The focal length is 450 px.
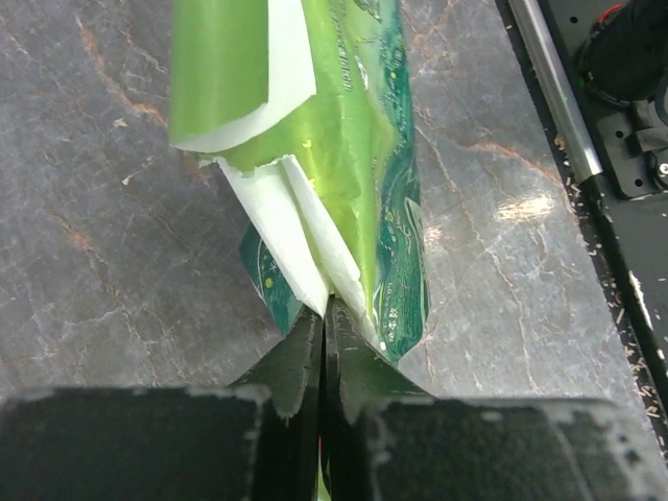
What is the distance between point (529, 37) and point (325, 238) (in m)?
0.334

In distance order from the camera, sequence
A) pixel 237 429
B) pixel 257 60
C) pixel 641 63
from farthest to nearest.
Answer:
pixel 641 63 > pixel 257 60 > pixel 237 429

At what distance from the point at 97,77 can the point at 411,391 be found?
1.250 ft

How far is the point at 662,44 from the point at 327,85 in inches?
9.86

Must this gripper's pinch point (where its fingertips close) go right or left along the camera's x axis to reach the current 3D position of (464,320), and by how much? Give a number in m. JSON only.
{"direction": "right", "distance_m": 0.099}

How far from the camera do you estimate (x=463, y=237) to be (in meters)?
0.341

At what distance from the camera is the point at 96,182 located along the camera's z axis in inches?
13.49

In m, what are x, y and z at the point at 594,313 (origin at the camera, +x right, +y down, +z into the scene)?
(0.193, 0.047, 0.334)

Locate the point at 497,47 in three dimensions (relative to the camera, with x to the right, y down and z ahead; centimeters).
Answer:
(13.3, -16.6, 36.7)

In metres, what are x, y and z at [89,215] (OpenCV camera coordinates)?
(-0.185, -0.027, 0.338)

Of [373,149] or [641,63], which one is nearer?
[373,149]

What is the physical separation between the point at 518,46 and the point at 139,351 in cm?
38.0

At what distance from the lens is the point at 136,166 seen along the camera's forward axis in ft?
1.132

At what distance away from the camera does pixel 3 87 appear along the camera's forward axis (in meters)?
0.353

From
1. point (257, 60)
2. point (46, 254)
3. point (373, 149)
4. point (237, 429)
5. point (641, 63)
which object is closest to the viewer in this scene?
point (237, 429)

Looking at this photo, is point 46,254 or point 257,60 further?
point 46,254

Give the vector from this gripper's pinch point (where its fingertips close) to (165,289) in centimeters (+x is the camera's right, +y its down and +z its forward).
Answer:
(-12.1, 1.0, 18.2)

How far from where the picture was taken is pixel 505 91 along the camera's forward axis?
0.361 metres

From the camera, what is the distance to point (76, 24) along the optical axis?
36.3 centimetres

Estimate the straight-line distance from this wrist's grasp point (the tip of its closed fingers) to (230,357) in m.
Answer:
0.198

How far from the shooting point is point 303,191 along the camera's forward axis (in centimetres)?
13.0

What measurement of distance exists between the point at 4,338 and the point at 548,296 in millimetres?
401

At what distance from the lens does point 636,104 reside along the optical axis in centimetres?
34.1

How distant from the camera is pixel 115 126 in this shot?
1.147 ft

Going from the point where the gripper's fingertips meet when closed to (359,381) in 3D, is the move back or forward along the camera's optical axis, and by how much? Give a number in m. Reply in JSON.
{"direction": "back", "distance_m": 0.068}

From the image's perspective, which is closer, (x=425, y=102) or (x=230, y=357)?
(x=230, y=357)

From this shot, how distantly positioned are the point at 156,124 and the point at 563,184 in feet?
1.052
